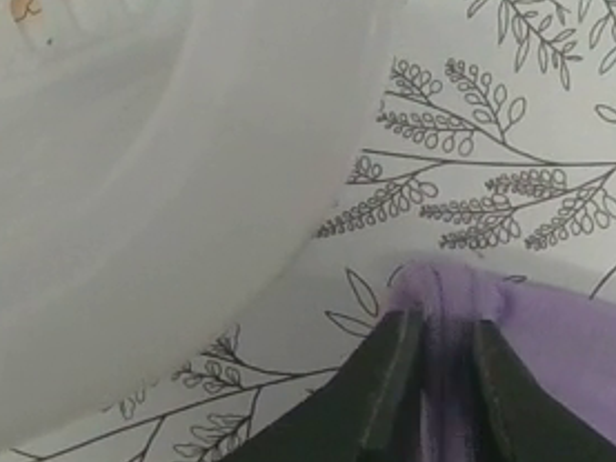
Tell me how far into the scene pixel column 176, row 98 sits, measured from the camera. Answer in inches.
6.6in.

how much further is pixel column 34, row 303 than pixel column 321, row 405 from the cam
Answer in inches.
2.8in.

What is the distance between the camera and pixel column 416, row 292 in inches?
6.5in.

Depth reading at pixel column 18, row 203 in inches?
6.9in.

So is pixel column 321, row 183 further from the camera than 3in, would you say? Return a boolean.
True

How far off is pixel column 103, row 432 from whoever took this picture in inches?
7.1in.

